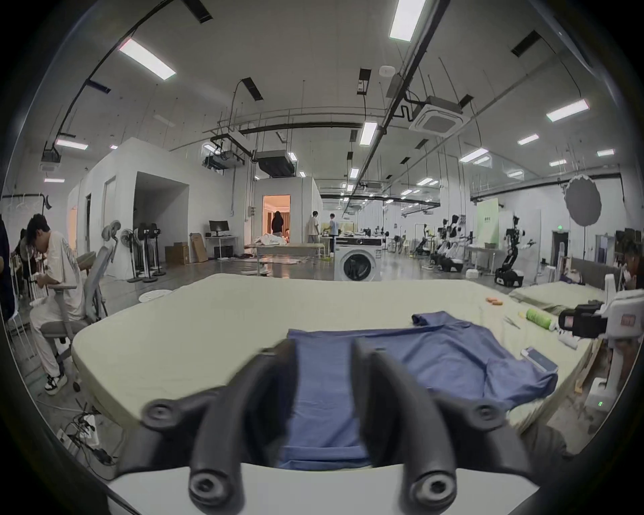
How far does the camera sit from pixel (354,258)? 2374 millimeters
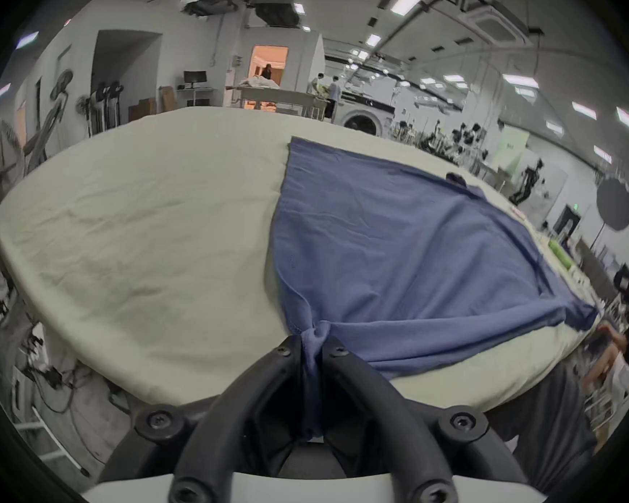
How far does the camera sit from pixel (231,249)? 145 millimeters
